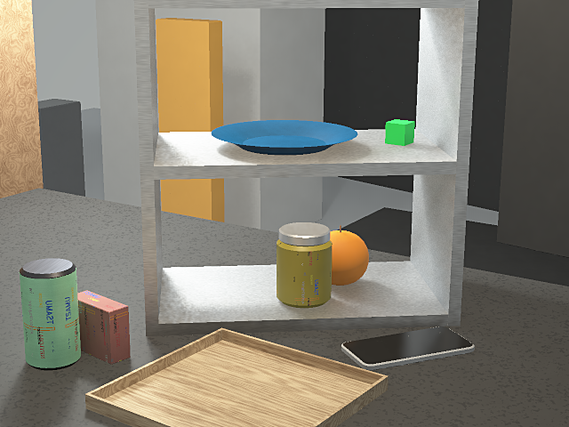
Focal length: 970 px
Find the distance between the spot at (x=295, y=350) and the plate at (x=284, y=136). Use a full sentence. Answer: A string stretched from the spot at (x=295, y=350) to the plate at (x=284, y=136) would measure 13.3 inches.
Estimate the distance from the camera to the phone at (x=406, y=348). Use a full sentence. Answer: The camera depth at the phone at (x=406, y=348) is 47.5 inches.
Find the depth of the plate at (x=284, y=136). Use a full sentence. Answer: The camera depth at the plate at (x=284, y=136) is 54.1 inches.
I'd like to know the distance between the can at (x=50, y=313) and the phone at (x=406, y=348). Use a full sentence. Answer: Measured point to point, the can at (x=50, y=313) and the phone at (x=406, y=348) are 17.2 inches apart.
